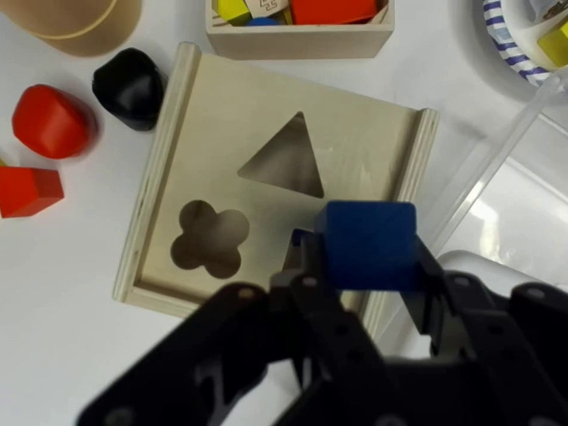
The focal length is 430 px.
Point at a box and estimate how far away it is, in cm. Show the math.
Location: (285, 42)
Edges: (206, 29), (393, 29)
Apparent size = 393 - 206 = 187 px
True size ≈ 12.9 cm
Depth = focal length × true size / apparent size = 430 × 12.9 / 187 = 29.7 cm
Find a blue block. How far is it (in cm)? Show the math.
Location: (364, 229)
Edges: (324, 245), (415, 247)
Apparent size = √((415 - 324)² + (247 - 245)²) = 91 px
True size ≈ 3.2 cm
Depth = focal length × true size / apparent size = 430 × 3.2 / 91 = 15.1 cm
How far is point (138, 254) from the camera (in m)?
0.22
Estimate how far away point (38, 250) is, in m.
0.36
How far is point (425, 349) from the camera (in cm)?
24.7
